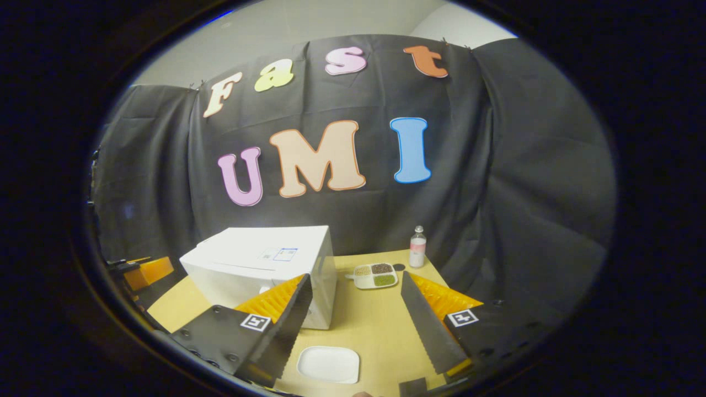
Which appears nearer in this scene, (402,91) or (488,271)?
(402,91)

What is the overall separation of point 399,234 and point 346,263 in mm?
266

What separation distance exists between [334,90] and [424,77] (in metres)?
0.413

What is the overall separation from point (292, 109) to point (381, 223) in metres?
0.667

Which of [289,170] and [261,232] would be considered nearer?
[261,232]

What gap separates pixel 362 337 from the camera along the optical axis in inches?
12.98

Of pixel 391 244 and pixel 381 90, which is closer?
pixel 381 90

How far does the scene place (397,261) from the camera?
668 millimetres

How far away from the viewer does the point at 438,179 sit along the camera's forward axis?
66.2 centimetres

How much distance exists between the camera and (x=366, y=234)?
736mm

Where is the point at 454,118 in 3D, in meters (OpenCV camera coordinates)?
(0.443, -0.417, 0.584)

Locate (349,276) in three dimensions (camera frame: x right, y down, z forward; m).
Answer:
(-0.009, 0.305, 0.601)

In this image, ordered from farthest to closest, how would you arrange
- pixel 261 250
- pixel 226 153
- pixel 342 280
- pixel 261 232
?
pixel 226 153 > pixel 342 280 > pixel 261 232 > pixel 261 250

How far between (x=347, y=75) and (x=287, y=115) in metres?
0.324

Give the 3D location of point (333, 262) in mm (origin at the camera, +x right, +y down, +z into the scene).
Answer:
(-65, 230, 574)

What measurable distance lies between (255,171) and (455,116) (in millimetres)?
928

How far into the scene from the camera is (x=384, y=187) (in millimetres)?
682

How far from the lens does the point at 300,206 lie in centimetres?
71.4

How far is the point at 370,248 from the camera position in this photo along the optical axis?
754mm

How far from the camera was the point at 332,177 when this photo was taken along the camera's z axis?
67.4 centimetres

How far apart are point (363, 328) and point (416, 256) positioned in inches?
13.59

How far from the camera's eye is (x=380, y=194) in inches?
27.11

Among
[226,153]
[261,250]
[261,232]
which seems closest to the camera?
[261,250]
